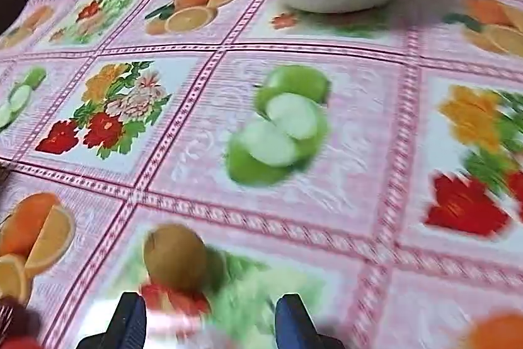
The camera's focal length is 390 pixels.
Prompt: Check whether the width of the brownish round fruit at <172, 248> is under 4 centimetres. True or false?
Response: true

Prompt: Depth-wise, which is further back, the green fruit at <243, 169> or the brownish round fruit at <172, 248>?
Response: the green fruit

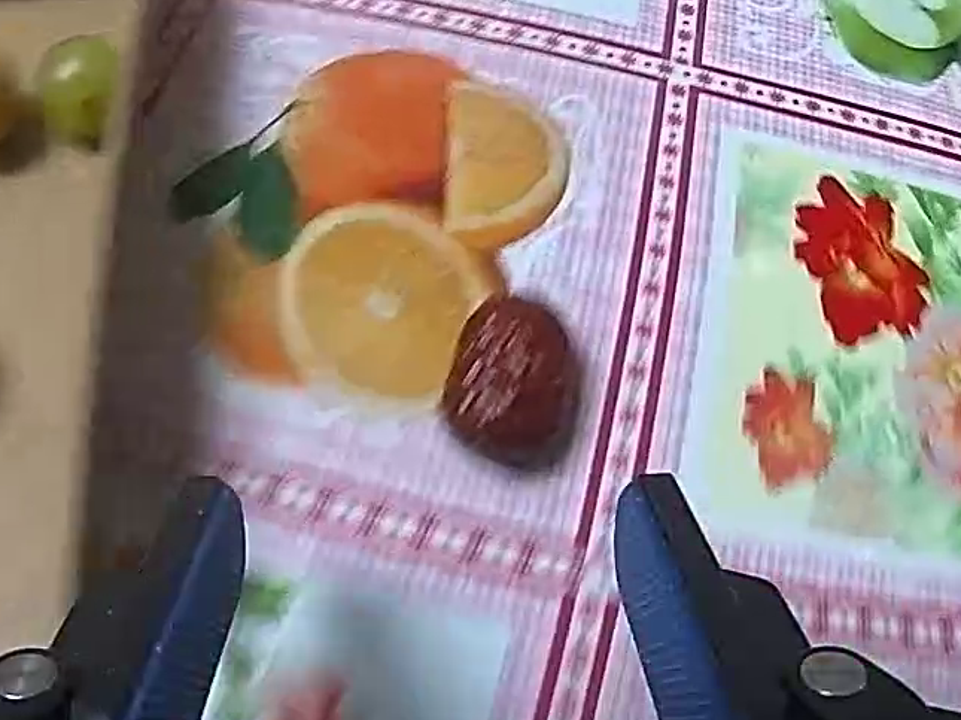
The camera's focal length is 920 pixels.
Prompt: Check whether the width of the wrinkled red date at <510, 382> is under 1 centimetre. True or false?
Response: false

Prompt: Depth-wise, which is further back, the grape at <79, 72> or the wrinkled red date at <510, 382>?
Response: the grape

